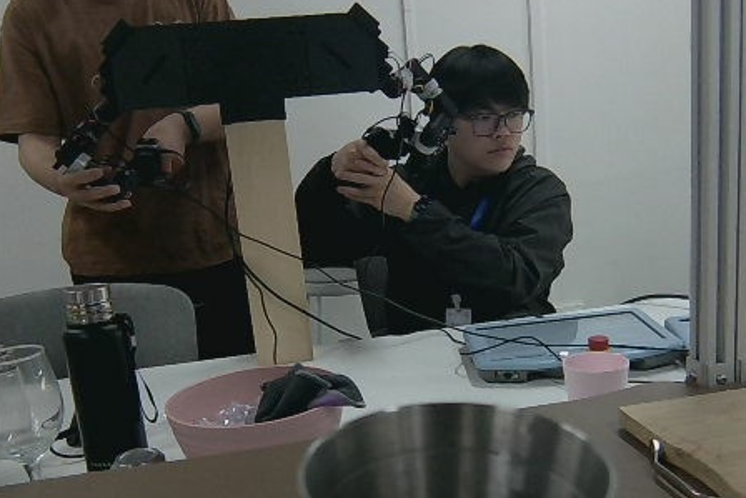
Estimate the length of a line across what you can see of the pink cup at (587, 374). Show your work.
Actual size ~ 6.8 cm
Edges: (565, 377), (626, 371)
Size in pixels = sqrt((626 - 565)**2 + (377 - 371)**2) = 61 px
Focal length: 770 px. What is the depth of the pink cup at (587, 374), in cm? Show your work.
Distance from the camera = focal length * actual size / size in pixels = 770 * 6.8 / 61 = 85.8 cm
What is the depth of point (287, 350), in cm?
128.7
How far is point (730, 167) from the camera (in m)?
0.68
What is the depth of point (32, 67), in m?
1.58
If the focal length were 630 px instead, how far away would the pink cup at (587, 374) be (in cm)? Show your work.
Distance from the camera = focal length * actual size / size in pixels = 630 * 6.8 / 61 = 70.2 cm
